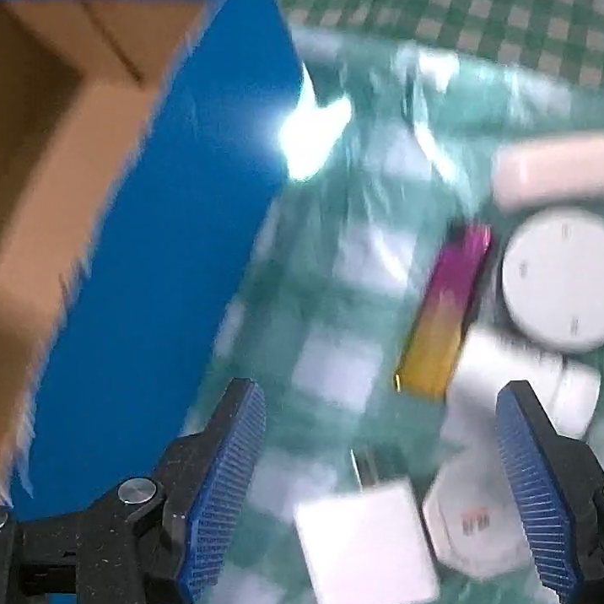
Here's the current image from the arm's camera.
**Question:** Quick one: is the pink-yellow slim case under 10 mm wide? (yes/no)
**Answer:** no

**Question:** Of the white square charger and the white bar, which lies nearer to the camera?
**Answer:** white square charger

**Question:** depth from camera for the white bottle
I need it in millimeters. Roughly is fine. Leave out the unit.
**Answer:** 191

**Question:** What's the camera depth reading for the pink-yellow slim case? I need it in millimeters. Roughly is fine. Leave out the unit.
**Answer:** 219

**Question:** How far off is the box from whoever took this picture? I need it in millimeters. Roughly is fine. Leave out the unit.
**Answer:** 190

